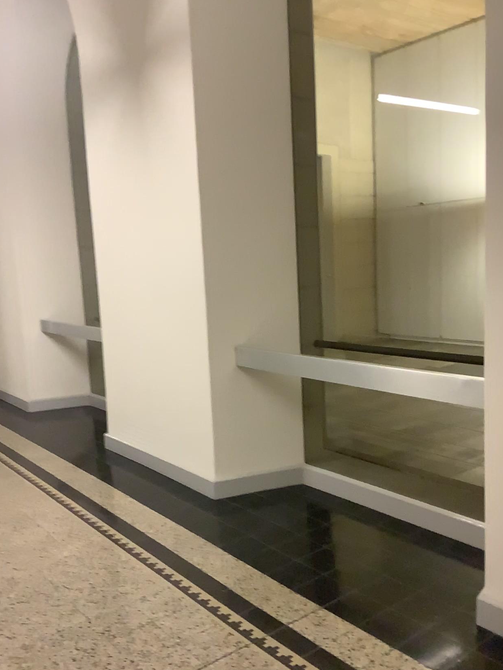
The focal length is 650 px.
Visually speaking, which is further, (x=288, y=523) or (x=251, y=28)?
(x=251, y=28)

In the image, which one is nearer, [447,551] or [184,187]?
[447,551]

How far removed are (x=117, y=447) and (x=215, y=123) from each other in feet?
8.29

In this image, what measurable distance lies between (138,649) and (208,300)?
82.3 inches

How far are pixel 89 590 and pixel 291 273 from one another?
2207 millimetres

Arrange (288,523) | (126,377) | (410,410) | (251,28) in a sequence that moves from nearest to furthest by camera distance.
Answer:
1. (288,523)
2. (251,28)
3. (410,410)
4. (126,377)

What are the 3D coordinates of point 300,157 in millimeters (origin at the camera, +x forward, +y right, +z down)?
(4108, 311, -1125)

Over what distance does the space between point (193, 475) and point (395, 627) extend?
79.8 inches

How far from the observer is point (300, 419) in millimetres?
4345

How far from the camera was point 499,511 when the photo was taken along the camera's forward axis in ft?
8.08

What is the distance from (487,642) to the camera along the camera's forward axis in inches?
95.6

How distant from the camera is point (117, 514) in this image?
3.86m

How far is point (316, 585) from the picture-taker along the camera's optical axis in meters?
2.94

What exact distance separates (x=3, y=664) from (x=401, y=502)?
6.99 ft

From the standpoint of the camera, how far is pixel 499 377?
2421 mm

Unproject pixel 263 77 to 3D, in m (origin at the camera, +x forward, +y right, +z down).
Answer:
(3.98, 0.08, -1.57)

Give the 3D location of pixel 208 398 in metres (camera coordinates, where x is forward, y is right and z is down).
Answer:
(4.07, -0.27, 0.40)

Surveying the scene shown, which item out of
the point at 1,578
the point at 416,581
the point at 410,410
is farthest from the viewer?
the point at 410,410

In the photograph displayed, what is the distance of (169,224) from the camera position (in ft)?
13.9

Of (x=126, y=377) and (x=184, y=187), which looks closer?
(x=184, y=187)

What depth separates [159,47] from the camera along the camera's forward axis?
408 centimetres

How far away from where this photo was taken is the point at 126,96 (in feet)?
14.9

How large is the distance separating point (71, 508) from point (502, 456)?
2659mm
